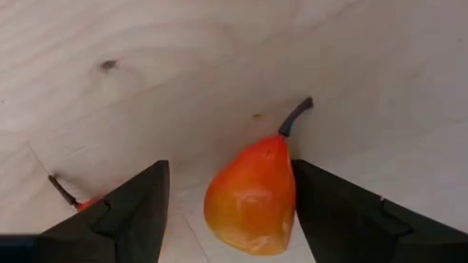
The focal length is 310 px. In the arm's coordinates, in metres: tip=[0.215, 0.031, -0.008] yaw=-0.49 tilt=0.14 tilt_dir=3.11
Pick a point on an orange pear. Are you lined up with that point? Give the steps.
Orange pear: at (253, 196)
Spot straight below the gripper: (229, 171)
Gap right in the image: about 0.008 m
Gap up in the image: about 0.004 m
Image right, in the arm's axes = (cos(yaw), sin(yaw)) = (cos(-0.49), sin(-0.49)) = (0.882, -0.471)
Image up, in the arm's axes = (-sin(yaw), cos(yaw)) = (0.471, 0.882)
Move = gap right * image right + gap up * image up = 0.008 * (0.882, -0.471) + 0.004 * (0.471, 0.882) = (0.009, 0.000) m
Target = tip + move = (0.215, 0.031) + (0.009, 0.000) = (0.224, 0.031) m
Length of the move = sqrt(0.009^2 + 0.000^2) = 0.009 m
Lined up (within 0.02 m)? 0.009 < 0.02, so yes
